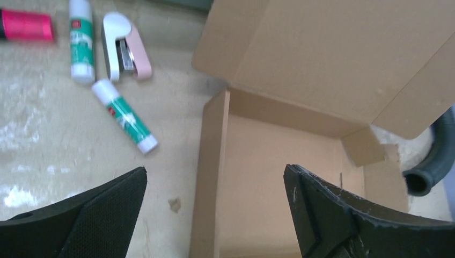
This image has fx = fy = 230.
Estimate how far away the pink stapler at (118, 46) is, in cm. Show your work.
Actual size ~ 3.8 cm
Opposite edges: (104, 49), (142, 43)
Apparent size = sqrt((142 - 104)**2 + (49 - 43)**2) = 38 px
Depth = focal length * actual size / apparent size = 230 * 3.8 / 38 = 23.0 cm
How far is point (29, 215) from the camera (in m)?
0.076
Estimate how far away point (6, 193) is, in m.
0.189
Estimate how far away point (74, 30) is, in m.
0.220
